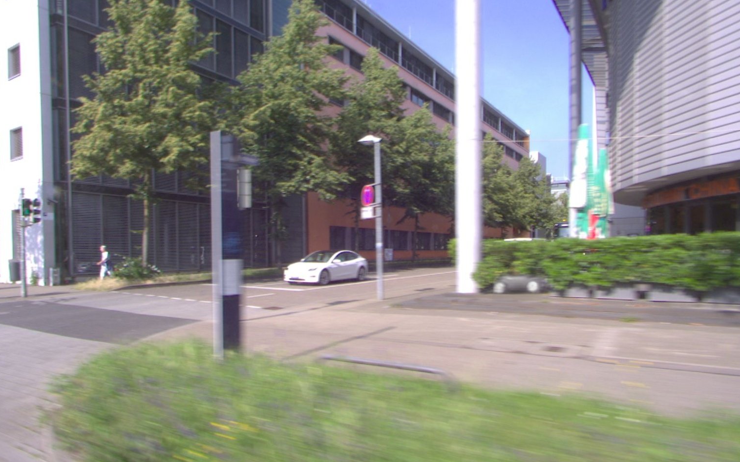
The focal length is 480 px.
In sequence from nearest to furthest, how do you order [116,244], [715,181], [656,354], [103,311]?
[656,354]
[103,311]
[715,181]
[116,244]

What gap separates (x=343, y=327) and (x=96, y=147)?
12612 mm

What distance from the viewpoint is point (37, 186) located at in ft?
65.4

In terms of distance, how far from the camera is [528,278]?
11181mm

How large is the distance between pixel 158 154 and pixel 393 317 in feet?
45.3

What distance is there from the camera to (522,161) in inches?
2800

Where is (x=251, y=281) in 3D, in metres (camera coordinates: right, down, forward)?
(-5.51, 2.26, 22.00)

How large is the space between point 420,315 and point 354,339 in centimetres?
297

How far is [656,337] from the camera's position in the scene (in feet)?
24.4

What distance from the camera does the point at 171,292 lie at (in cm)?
1648

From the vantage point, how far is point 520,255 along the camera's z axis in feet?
36.5

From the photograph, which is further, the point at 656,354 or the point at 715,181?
the point at 715,181

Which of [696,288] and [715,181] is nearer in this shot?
[696,288]

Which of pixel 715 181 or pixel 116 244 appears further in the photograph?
pixel 116 244

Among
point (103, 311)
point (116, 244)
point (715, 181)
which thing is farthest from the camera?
point (116, 244)

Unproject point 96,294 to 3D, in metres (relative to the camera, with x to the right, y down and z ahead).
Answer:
(-9.36, 2.08, 15.92)

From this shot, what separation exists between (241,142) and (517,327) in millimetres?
5646

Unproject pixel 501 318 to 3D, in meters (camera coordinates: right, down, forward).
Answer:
(2.64, 1.71, 9.72)

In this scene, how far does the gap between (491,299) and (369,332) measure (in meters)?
4.24

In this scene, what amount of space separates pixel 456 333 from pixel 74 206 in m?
19.4

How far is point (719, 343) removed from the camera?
22.5 feet

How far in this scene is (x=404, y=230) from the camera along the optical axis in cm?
4696

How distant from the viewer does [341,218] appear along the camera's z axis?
38.0 meters
